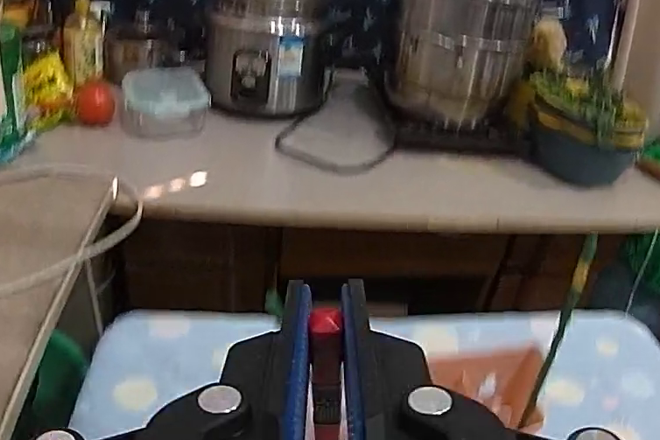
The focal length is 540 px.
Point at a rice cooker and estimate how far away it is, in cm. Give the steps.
Pixel: (268, 60)
Edges: (207, 37), (323, 51)
Apparent size = sqrt((323 - 207)^2 + (51 - 37)^2) = 117 px
Real size ≈ 21.9 cm
Depth = focal length * real size / apparent size = 540 * 21.9 / 117 = 101.1 cm
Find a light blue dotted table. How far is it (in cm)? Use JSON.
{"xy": [167, 358], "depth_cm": 52.4}
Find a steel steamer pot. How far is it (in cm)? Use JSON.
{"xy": [460, 43], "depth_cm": 89.2}
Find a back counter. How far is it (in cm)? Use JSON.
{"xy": [412, 192], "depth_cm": 83.8}
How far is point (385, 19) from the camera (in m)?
1.256
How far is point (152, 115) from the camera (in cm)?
87.3
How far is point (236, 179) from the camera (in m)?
0.807
